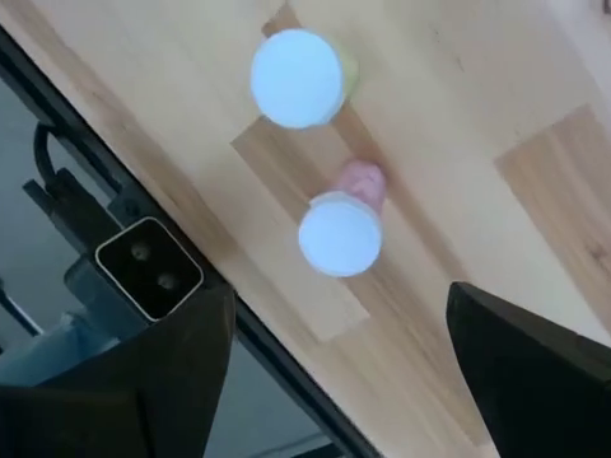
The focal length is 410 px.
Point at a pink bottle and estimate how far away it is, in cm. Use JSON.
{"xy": [340, 235], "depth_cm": 12.6}
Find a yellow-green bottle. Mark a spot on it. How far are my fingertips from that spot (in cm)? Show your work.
Where the fingertips would meet: pixel (341, 300), depth: about 10.9 cm
Yellow-green bottle: pixel (297, 79), depth: about 11.1 cm
Ahead = object depth - fingertip depth = 11.1 - 10.9 = 0.2 cm
Right of the fingertips: about -1.2 cm
Down from the fingertips: about -6.0 cm
Straight-line distance = sqrt(ahead^2 + right^2 + down^2) = sqrt(0.2^2 + (-1.2)^2 + (-6.0)^2) = 6.1 cm
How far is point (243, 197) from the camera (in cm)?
19.9
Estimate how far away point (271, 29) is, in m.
0.17
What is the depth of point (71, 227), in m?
0.18
